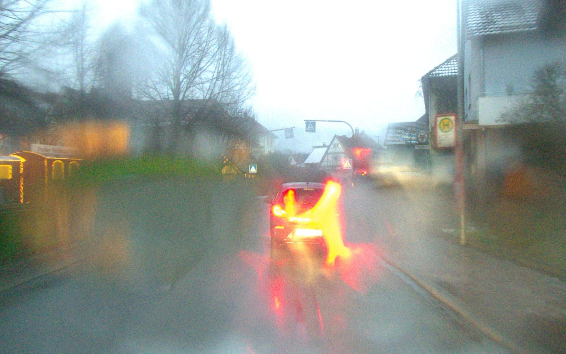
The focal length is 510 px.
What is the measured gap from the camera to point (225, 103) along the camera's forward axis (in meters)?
26.0

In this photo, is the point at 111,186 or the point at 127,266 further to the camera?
the point at 111,186

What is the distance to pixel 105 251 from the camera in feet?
36.3

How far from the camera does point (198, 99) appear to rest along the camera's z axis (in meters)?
23.7

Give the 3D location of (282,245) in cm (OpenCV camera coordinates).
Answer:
(-1, 131, 1008)

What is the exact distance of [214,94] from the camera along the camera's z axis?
26760 mm

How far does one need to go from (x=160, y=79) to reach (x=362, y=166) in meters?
19.9

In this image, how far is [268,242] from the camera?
9.97m

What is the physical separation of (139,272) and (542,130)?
9375mm

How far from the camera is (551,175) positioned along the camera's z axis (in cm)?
1160

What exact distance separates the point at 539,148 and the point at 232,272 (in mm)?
7651

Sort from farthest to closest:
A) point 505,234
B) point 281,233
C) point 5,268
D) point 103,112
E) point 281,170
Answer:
point 281,170 → point 103,112 → point 505,234 → point 281,233 → point 5,268

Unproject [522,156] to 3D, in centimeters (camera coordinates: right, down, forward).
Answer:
(924, -75, 1946)

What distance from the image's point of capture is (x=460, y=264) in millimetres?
9020

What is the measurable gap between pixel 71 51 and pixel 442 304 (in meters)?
12.5

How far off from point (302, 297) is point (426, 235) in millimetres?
5027

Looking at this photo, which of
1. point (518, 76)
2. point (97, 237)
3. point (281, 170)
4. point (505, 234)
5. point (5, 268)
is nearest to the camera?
point (5, 268)

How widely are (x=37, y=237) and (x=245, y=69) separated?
1749cm

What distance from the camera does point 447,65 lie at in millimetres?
34403

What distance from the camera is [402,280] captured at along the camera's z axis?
813 centimetres

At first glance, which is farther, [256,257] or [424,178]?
[424,178]

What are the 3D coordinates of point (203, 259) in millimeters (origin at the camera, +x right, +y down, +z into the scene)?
(-1553, 1524, 9907)

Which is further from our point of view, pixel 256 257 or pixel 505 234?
pixel 505 234
